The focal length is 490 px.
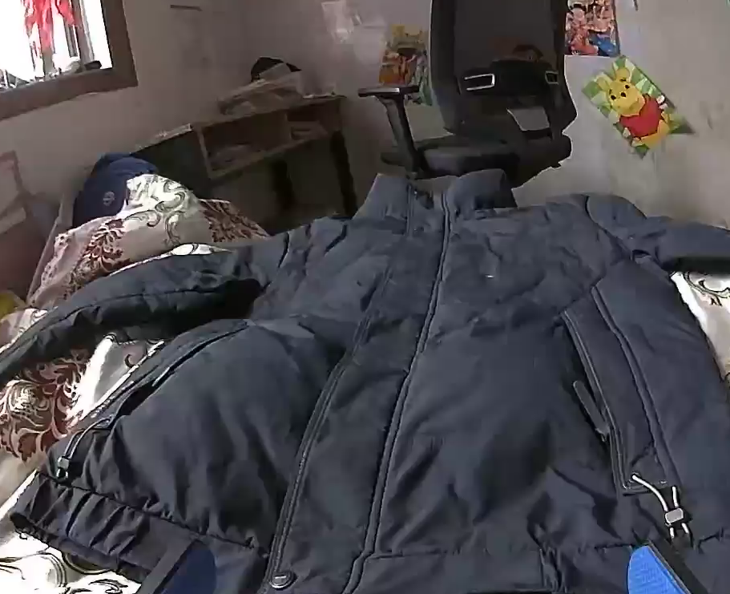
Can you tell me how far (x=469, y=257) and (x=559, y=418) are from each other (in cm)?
27.7

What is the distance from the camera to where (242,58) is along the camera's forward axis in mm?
1921

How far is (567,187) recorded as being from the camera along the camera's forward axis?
191.1 centimetres

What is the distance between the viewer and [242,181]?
1928 mm

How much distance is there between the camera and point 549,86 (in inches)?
46.01

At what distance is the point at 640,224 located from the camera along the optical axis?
1.940 feet

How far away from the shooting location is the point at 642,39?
155.6 cm

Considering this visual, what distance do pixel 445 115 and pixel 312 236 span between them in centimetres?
59.1

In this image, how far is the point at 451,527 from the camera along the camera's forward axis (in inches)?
10.40

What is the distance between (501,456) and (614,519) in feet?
0.304

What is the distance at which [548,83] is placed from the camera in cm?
116.7

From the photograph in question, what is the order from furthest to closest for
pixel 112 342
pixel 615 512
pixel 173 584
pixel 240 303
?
pixel 240 303, pixel 112 342, pixel 615 512, pixel 173 584

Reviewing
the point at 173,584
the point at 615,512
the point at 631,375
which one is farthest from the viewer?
the point at 631,375

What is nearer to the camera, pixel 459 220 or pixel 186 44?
pixel 459 220

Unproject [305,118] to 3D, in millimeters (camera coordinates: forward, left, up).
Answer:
(1738, 228, 669)

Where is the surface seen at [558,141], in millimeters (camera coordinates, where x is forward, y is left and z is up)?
(1172, -484, 426)

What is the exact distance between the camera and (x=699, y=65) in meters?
1.508

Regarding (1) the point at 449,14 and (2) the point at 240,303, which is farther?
(1) the point at 449,14

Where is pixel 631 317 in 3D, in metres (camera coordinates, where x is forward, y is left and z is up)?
(0.430, -0.258, -0.010)

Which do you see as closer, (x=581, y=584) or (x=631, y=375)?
(x=581, y=584)

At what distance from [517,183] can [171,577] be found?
1319mm

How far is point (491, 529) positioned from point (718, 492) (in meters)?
0.163

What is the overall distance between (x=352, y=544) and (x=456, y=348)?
210mm
